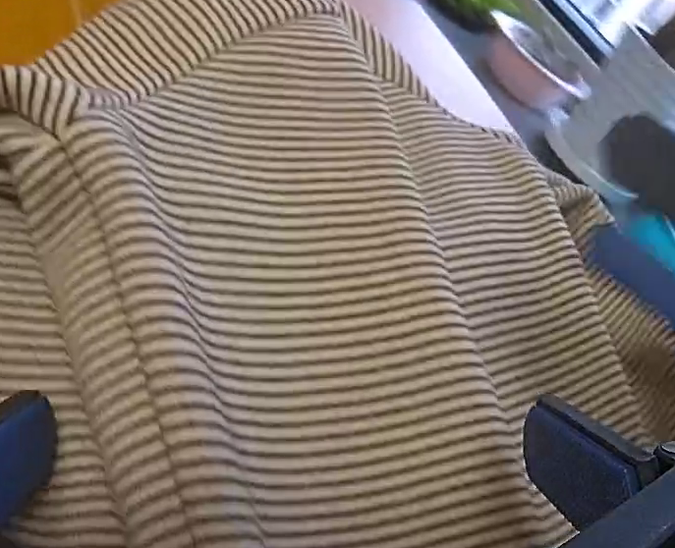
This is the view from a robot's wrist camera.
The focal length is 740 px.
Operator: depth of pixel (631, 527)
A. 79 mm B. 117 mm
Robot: A. 79 mm
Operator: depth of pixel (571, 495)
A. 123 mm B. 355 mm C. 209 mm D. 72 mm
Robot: A. 123 mm
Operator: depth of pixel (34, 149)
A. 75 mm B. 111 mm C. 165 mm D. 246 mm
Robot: C. 165 mm
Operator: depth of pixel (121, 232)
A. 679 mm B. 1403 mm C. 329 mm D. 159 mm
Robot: D. 159 mm
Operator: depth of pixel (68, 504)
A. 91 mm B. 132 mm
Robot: B. 132 mm
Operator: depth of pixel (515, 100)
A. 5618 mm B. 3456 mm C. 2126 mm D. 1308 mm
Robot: C. 2126 mm
